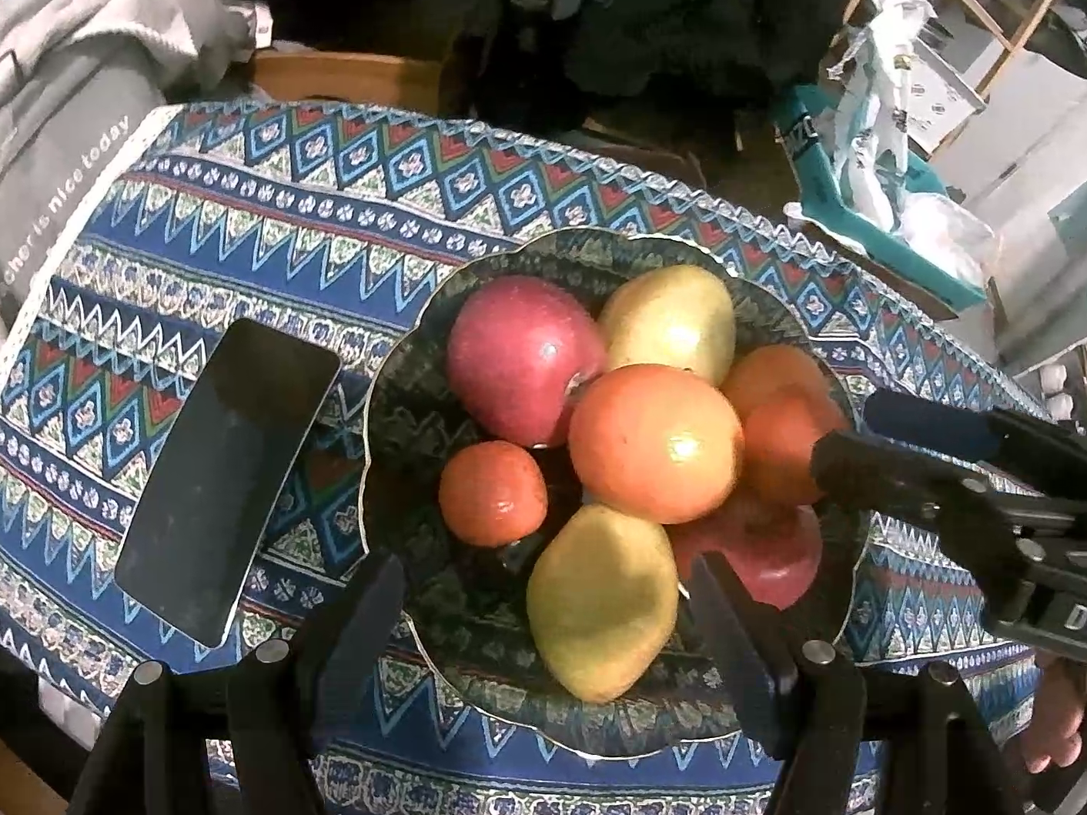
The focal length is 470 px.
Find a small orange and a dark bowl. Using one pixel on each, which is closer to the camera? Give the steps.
Small orange: pixel (493, 489), depth ≈ 18.2 cm
Dark bowl: pixel (467, 597), depth ≈ 20.3 cm
Depths: 18.2 < 20.3
Closer: small orange
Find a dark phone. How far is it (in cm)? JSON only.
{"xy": [236, 437], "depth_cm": 19.3}
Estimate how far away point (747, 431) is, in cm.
16.5
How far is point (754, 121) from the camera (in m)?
0.496
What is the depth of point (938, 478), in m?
0.084
